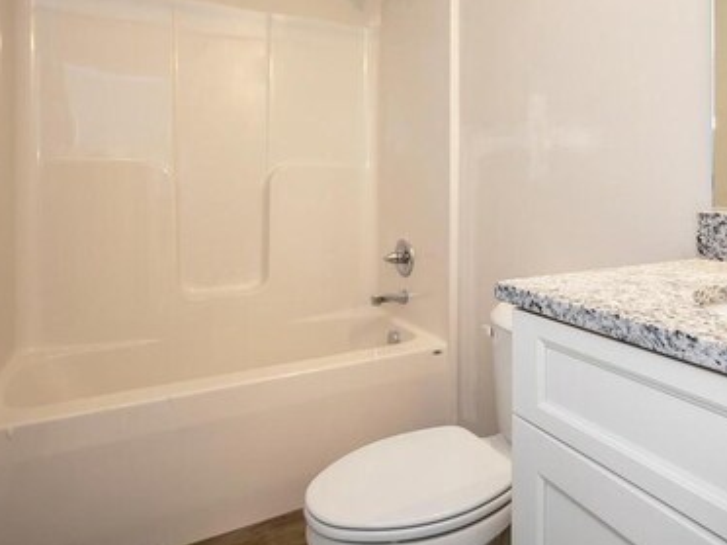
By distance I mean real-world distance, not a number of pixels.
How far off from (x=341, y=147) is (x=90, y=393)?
1399mm

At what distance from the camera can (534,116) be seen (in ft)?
4.44

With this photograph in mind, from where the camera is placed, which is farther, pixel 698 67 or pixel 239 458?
pixel 239 458

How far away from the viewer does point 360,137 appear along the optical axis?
2.37 m

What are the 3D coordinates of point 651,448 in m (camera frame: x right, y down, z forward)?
(0.34, 0.20, 0.53)

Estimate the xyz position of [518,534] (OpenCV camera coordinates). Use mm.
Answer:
(254, 409, 776)

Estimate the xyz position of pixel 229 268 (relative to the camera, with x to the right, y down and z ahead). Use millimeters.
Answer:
(-551, -34, 2240)

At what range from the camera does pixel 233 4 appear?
6.83ft

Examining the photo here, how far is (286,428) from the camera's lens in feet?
5.38

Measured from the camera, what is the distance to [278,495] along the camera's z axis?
167 centimetres

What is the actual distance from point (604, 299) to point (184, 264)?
1.88m

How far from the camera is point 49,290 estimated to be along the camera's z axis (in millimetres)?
2029

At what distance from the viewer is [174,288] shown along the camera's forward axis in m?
2.17

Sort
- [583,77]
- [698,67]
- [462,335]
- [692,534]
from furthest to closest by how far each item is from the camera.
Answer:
[462,335] > [583,77] > [698,67] > [692,534]

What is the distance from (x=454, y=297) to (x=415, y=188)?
1.71ft

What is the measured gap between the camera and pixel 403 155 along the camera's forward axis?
2115mm

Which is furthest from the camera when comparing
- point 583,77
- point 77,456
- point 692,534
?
point 77,456

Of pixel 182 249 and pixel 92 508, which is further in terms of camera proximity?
pixel 182 249

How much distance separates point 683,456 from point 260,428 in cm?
132

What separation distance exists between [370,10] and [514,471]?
221cm

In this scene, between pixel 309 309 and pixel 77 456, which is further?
pixel 309 309

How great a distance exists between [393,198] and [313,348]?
0.78m

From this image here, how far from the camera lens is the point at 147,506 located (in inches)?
60.8
